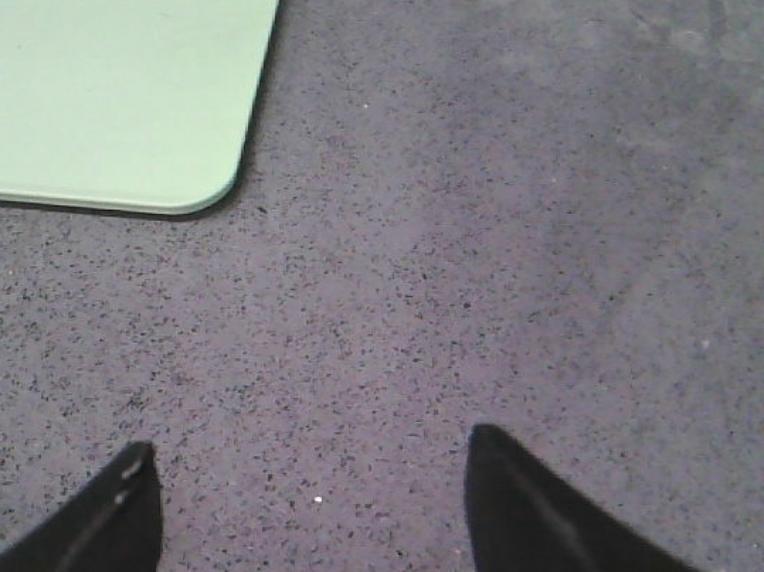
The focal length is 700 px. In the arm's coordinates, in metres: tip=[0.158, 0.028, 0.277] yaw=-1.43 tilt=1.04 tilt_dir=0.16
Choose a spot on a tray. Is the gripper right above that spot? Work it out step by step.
Tray: at (65, 88)
Going straight down, the gripper lands: below the picture
Gap right in the picture ≈ -0.167 m
Gap up in the picture ≈ 0.343 m
Picture right, in the arm's axes = (cos(yaw), sin(yaw)) = (cos(-1.43), sin(-1.43)) = (0.140, -0.990)
Picture up, in the arm's axes = (-sin(yaw), cos(yaw)) = (0.990, 0.140)
Move = gap right × picture right + gap up × picture up = -0.167 × (0.140, -0.990) + 0.343 × (0.990, 0.140) = (0.316, 0.213) m
Target = tip + move = (0.158, 0.028) + (0.316, 0.213) = (0.474, 0.241) m
Length of the move = √(0.316² + 0.213²) = 0.381 m
Lined up (within 0.02 m)? 0.381 ≥ 0.02, so no
